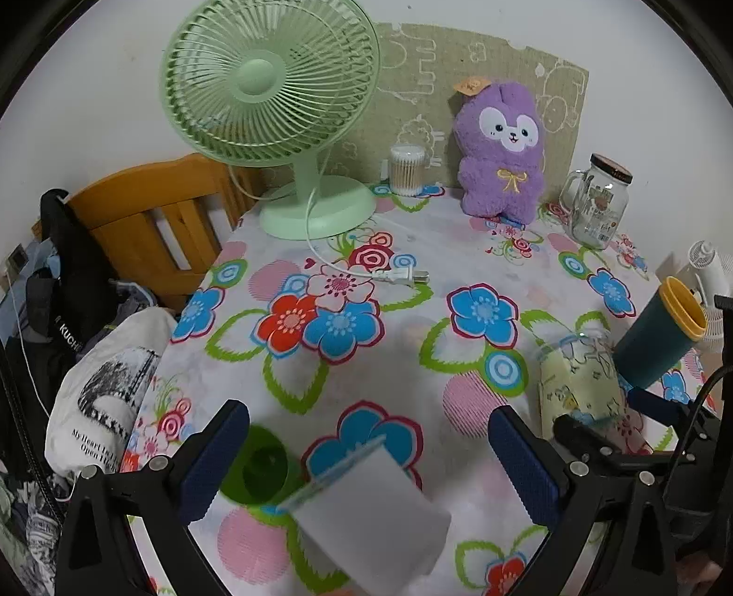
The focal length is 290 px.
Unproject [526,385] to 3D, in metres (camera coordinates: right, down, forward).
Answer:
(0.137, 0.073, 0.210)

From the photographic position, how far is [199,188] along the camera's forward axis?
44.5 cm

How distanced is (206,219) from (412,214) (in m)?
0.421

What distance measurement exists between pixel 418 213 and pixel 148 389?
1.328 ft

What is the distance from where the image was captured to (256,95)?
0.632ft

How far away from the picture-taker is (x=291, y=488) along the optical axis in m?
0.164

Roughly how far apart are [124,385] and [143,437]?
217 mm

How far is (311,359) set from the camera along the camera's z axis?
23.9 centimetres

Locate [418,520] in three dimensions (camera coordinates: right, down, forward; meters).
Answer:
(0.025, 0.106, 0.106)

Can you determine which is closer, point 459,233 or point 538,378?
point 538,378

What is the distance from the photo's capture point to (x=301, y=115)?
0.746 feet

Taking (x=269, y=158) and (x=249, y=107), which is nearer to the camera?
(x=249, y=107)

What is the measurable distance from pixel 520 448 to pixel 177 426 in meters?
0.253

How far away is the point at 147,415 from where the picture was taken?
19.5 cm

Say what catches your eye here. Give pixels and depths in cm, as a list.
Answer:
- blurred white cup (371, 522): 10.2 cm

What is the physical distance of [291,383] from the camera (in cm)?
22.4

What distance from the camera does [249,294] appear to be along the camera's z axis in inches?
11.70

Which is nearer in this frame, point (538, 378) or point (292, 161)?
point (538, 378)
